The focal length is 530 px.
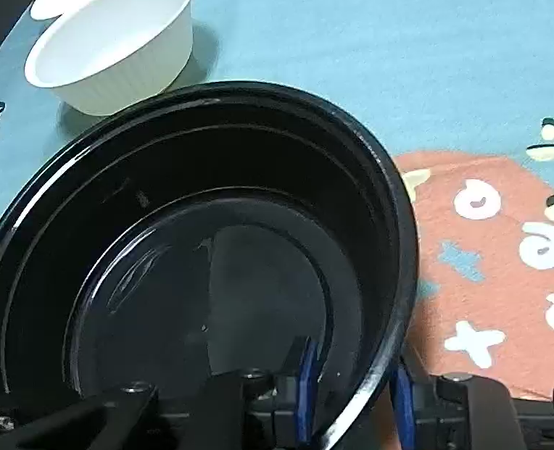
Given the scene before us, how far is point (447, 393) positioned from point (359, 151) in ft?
0.250

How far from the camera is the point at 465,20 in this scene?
264 millimetres

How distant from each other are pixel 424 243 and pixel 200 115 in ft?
0.303

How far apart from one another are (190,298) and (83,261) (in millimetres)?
45

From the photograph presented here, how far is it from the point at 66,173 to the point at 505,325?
16.0cm

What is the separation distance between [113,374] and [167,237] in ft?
0.174

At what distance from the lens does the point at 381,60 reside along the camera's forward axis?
26.1cm

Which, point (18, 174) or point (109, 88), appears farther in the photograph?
point (18, 174)

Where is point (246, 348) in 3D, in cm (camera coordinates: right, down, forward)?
(-1.0, 3.7, 16.0)

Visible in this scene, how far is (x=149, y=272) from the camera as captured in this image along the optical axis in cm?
18.7

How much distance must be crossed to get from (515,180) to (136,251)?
0.147 meters

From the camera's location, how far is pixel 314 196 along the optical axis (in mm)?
174

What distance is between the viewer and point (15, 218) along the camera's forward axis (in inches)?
6.80

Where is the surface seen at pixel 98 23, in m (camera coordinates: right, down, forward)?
(-0.119, -0.130, 0.323)

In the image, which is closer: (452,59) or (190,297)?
(190,297)

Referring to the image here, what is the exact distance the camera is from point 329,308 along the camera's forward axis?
0.157 meters

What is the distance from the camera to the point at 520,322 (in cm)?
16.2

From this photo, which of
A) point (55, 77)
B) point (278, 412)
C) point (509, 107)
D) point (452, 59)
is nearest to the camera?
point (278, 412)

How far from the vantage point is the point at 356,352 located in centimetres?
14.4

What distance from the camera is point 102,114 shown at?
0.287 metres

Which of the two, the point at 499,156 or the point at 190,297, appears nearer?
the point at 190,297

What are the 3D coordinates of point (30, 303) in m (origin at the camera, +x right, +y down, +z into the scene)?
(-0.086, 0.027, 0.171)

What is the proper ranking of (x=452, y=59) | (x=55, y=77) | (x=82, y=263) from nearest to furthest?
(x=82, y=263), (x=452, y=59), (x=55, y=77)
